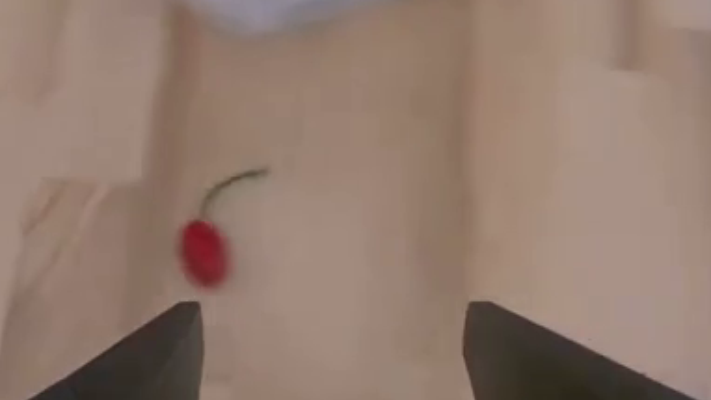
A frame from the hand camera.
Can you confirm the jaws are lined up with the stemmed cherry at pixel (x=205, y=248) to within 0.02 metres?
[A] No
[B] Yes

A

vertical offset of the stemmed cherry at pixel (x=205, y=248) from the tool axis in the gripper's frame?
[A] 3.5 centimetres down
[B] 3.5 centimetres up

A

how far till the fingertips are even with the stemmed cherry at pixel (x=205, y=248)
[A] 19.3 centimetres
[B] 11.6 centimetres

B

